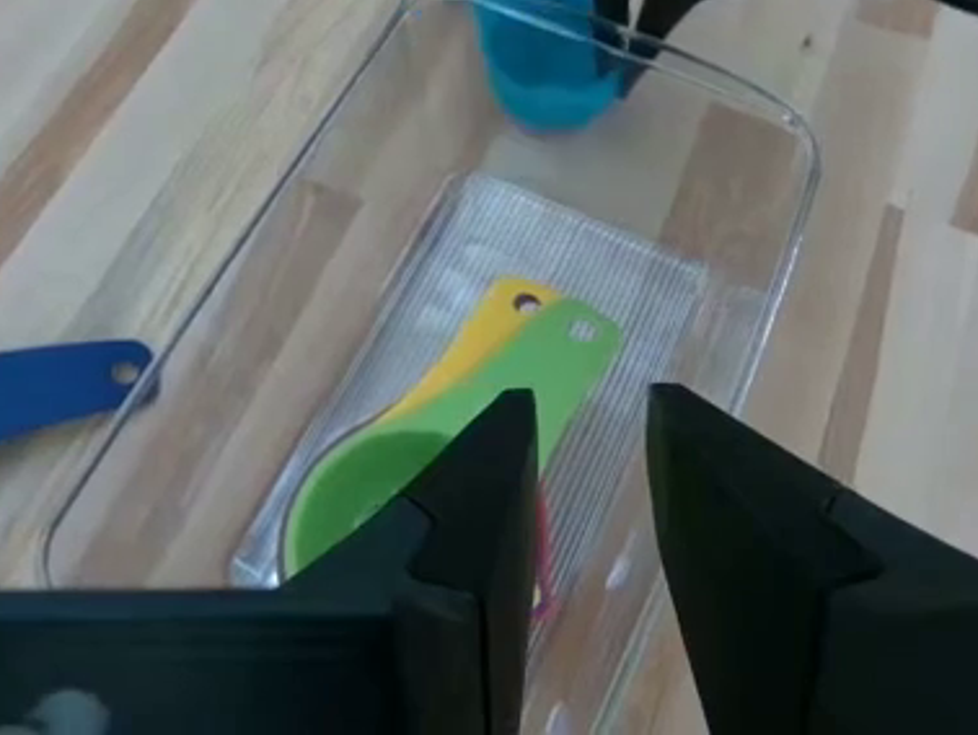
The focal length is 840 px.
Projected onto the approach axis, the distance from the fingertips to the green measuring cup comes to 16.2 centimetres.
